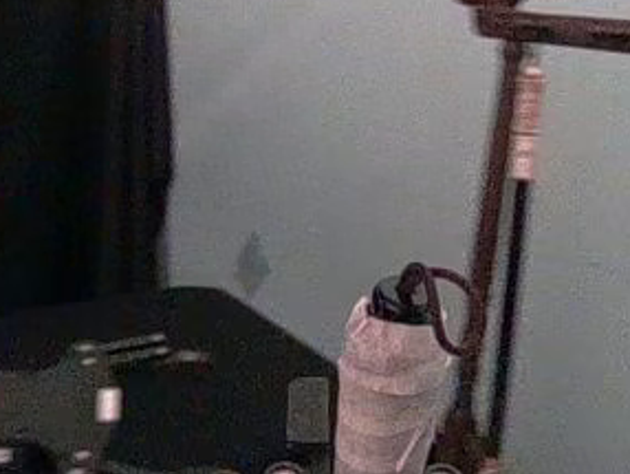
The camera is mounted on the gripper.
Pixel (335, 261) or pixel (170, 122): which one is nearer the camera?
pixel (335, 261)
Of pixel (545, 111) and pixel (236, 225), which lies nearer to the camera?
pixel (545, 111)
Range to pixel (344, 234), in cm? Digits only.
80.4
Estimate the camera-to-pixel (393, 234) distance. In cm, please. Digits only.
74.5
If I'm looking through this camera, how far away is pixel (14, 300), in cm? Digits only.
107.6
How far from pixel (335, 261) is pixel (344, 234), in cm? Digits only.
3.0
